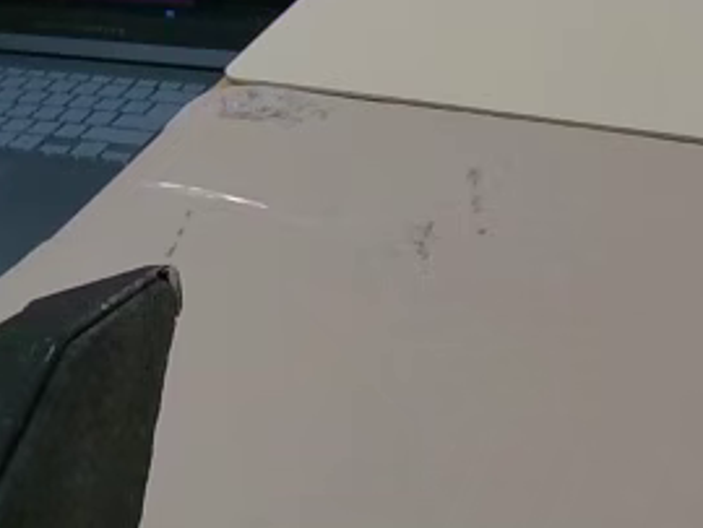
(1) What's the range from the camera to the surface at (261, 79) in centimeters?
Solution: 31.5cm
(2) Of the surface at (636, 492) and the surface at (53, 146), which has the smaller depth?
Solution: The surface at (636, 492)
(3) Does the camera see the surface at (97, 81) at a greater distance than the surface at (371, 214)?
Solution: Yes
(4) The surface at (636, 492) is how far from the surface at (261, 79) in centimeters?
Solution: 19.1cm
